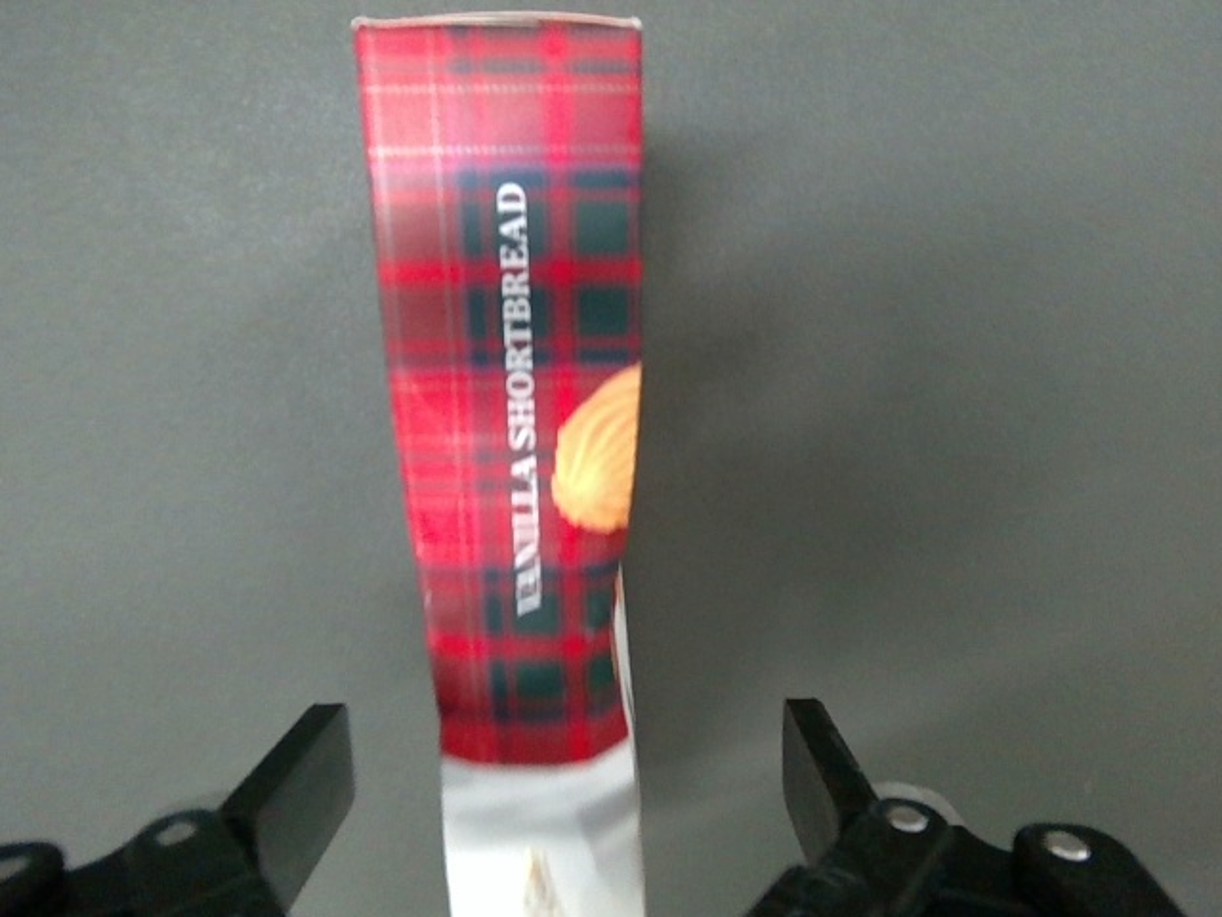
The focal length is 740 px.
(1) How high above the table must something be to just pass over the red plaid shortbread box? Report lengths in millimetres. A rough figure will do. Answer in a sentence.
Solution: Measured up from the table, the highest point of the red plaid shortbread box is at 100 mm.
